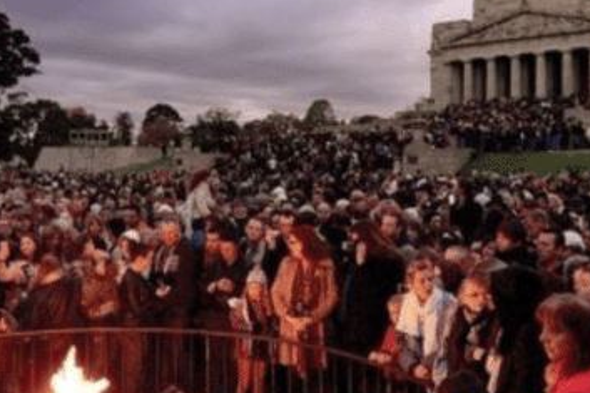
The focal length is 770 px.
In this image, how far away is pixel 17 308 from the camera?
29.4 feet

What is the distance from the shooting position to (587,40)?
6820 centimetres

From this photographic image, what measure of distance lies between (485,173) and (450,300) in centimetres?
2613

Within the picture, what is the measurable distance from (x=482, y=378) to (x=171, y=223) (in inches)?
167

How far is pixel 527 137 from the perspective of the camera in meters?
38.8

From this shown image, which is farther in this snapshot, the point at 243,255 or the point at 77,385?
the point at 243,255

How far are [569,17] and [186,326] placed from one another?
68.1 metres

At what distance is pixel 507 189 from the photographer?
20537mm

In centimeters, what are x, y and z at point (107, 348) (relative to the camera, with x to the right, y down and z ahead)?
(-204, 167, 841)

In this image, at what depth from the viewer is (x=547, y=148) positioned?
38182 millimetres

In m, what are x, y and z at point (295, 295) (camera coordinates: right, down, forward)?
(0.00, 1.01, 7.85)

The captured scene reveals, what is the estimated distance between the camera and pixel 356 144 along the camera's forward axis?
4022 centimetres

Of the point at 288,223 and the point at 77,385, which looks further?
the point at 288,223

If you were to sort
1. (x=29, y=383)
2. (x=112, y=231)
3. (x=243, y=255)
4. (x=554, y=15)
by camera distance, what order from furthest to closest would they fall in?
(x=554, y=15) > (x=112, y=231) > (x=243, y=255) > (x=29, y=383)

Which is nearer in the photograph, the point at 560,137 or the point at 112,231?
the point at 112,231

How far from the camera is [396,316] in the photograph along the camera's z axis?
710 cm

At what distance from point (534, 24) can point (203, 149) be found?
38941 millimetres

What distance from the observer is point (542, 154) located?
35.9 m

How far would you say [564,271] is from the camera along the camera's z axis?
7.87 meters

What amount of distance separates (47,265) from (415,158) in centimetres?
2871

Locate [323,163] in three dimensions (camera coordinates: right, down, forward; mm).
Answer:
(1271, -1453, 34481)

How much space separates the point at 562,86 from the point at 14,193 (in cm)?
5944

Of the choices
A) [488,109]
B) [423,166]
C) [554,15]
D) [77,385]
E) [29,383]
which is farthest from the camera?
[554,15]
